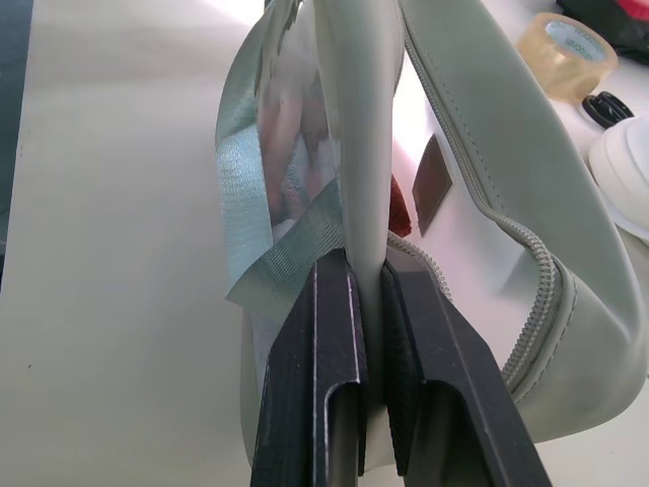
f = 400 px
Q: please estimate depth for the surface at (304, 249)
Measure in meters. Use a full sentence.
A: Along the camera's viewing axis, the surface at (304, 249) is 0.104 meters out.
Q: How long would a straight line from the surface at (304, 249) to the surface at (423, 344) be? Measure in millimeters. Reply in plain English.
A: Straight-line distance, the surface at (304, 249) to the surface at (423, 344): 50 millimeters.
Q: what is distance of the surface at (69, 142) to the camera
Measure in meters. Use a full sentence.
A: The camera sees the surface at (69, 142) at a depth of 0.258 meters.
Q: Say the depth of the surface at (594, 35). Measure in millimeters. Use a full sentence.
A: Seen from the camera, the surface at (594, 35) lies at a depth of 447 millimeters.
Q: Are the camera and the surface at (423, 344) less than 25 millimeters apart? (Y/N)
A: N
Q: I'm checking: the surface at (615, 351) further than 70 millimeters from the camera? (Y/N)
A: Y
